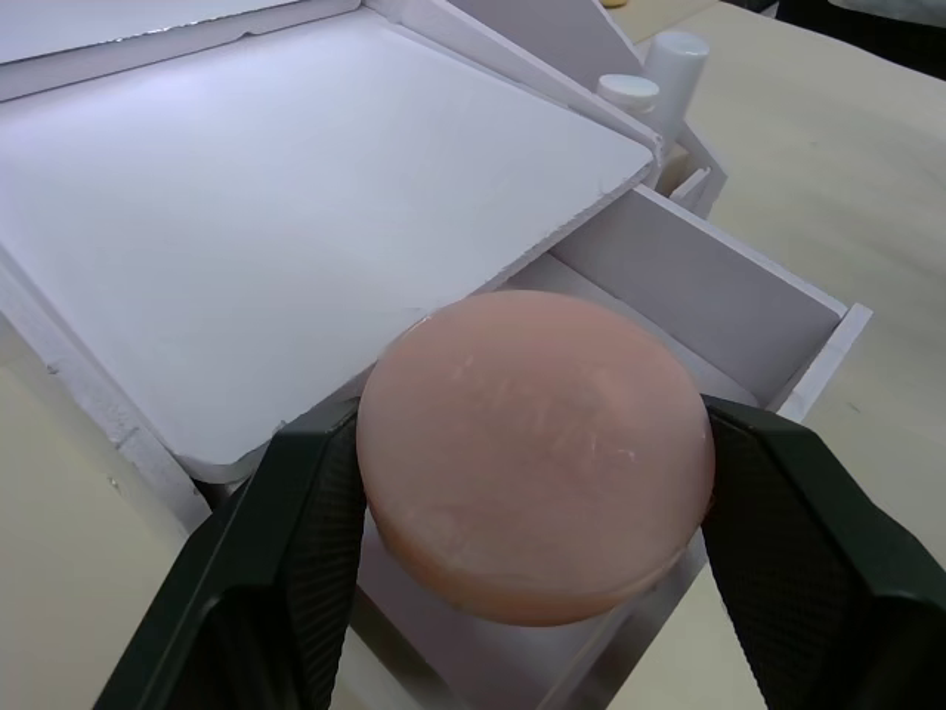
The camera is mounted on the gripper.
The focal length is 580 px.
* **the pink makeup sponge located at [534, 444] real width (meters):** 0.054
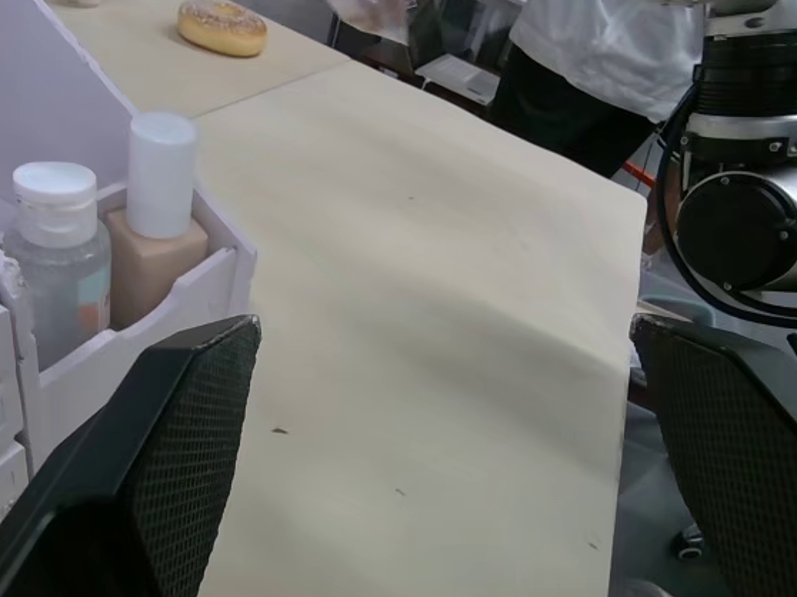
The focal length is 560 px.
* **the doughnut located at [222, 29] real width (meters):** 0.089
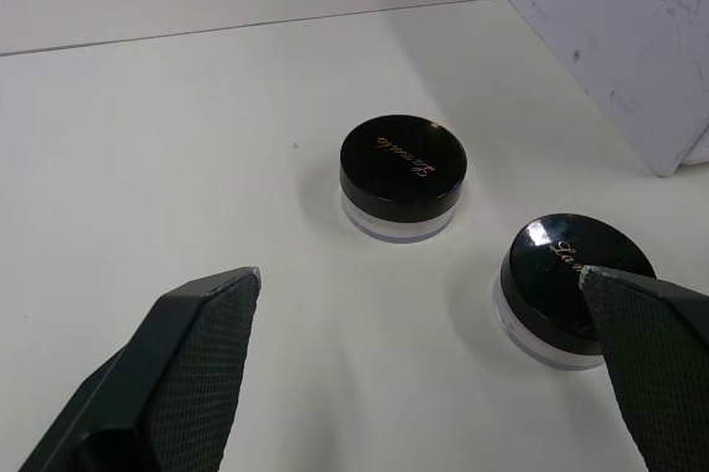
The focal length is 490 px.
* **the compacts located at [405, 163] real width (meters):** 0.050
